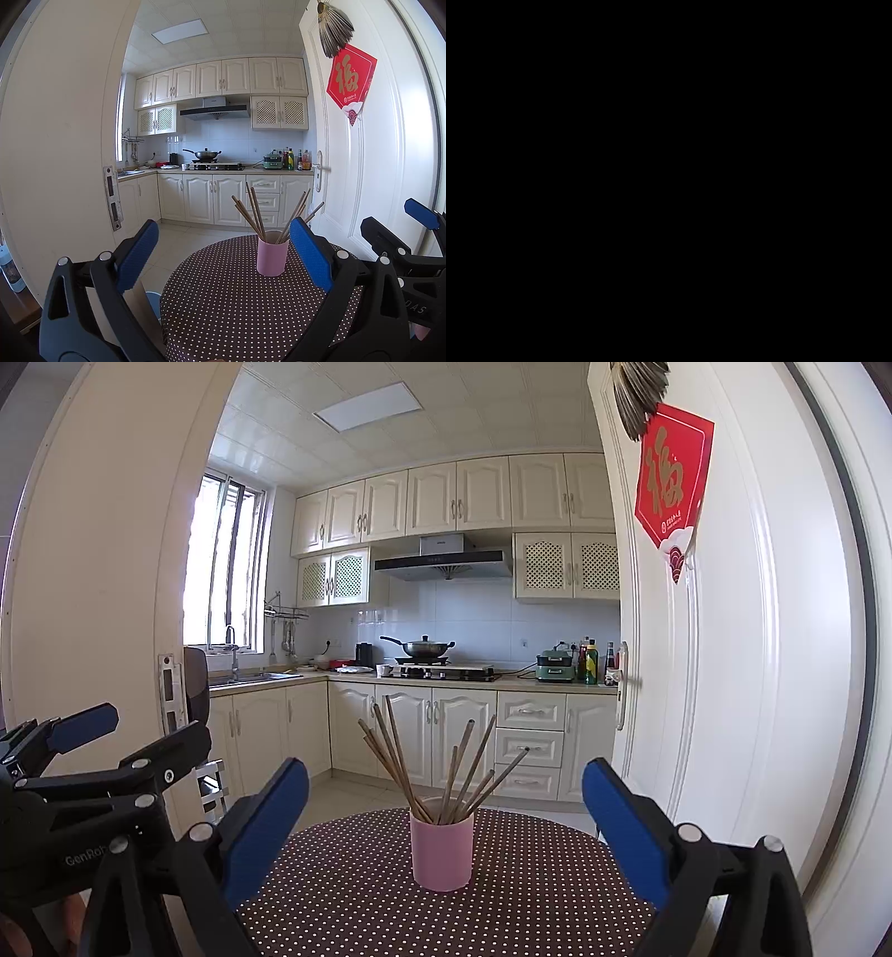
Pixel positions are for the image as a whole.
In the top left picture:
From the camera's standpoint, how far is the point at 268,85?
199.8 centimetres

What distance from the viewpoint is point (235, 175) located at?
2058 millimetres

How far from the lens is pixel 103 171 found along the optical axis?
288 mm

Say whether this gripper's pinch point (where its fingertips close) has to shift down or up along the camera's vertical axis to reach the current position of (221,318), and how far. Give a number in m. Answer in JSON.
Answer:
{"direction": "down", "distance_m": 0.262}

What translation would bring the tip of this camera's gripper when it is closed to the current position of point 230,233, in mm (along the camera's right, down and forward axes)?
(63, 718, 1938)

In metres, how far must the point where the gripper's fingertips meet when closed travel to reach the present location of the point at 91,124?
0.297

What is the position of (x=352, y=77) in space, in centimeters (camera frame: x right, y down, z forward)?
(54.3, -40.8, 49.9)

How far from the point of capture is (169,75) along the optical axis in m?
2.234

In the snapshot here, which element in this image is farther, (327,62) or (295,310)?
(327,62)

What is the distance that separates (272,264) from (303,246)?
0.362 meters

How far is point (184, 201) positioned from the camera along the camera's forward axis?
7.365 feet

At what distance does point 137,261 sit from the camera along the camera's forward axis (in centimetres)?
7.9

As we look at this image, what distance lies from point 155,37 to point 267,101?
164.3cm

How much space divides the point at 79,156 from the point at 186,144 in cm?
252.4

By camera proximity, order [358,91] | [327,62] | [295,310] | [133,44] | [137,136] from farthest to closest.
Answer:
[137,136] > [133,44] > [327,62] > [358,91] > [295,310]

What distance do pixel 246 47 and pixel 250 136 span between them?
126.4 cm

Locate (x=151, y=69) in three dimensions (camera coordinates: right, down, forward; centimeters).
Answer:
(-114.8, -162.2, 217.8)

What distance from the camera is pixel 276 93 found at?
1995mm

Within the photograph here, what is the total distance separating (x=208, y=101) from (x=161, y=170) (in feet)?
3.716

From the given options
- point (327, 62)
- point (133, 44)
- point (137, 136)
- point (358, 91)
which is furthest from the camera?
point (137, 136)

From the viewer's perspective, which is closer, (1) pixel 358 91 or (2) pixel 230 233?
(1) pixel 358 91

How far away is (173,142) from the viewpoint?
107.46 inches

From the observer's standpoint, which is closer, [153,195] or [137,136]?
[153,195]

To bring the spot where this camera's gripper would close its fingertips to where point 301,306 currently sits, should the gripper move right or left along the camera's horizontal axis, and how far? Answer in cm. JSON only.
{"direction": "right", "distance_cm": 17.0}

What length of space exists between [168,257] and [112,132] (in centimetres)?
151.8

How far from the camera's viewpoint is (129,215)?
5.517ft

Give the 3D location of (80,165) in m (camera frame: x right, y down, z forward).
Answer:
(-0.248, -0.013, 0.223)
